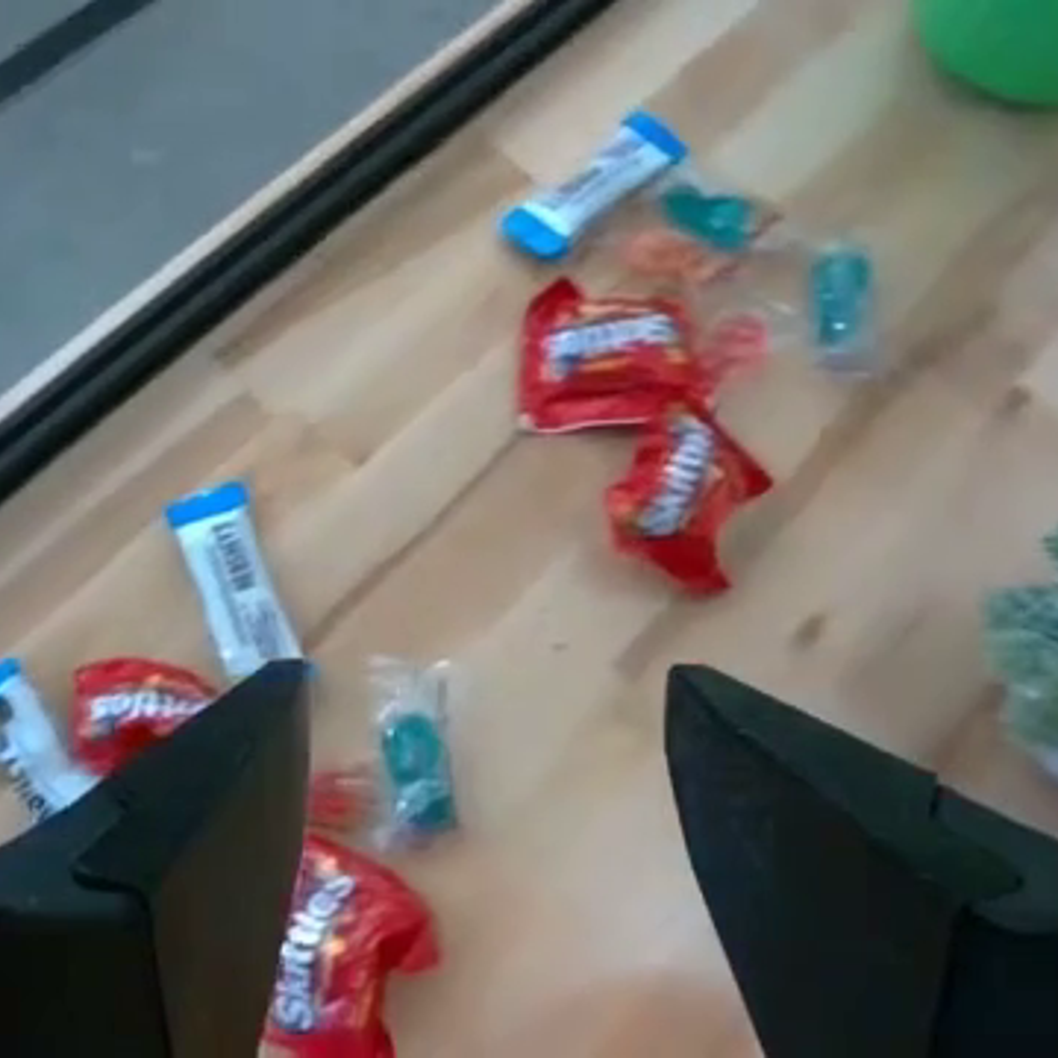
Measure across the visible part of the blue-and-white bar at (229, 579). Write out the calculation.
Real span ≈ 2.9 cm
Edge pixels: (198, 591), (267, 567)
Apparent span = √((267 − 198)² + (591 − 567)²) = 73 px
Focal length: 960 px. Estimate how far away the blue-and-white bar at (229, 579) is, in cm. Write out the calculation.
Distance = focal length × real span ÷ apparent span = 960 × 2.9 ÷ 73 = 38.1 cm
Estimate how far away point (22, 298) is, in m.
1.43
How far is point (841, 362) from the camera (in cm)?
42.0
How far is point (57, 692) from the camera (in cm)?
38.0
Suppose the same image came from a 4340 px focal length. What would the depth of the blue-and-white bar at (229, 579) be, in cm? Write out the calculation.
Distance = focal length × real span ÷ apparent span = 4340 × 2.9 ÷ 73 = 172.4 cm
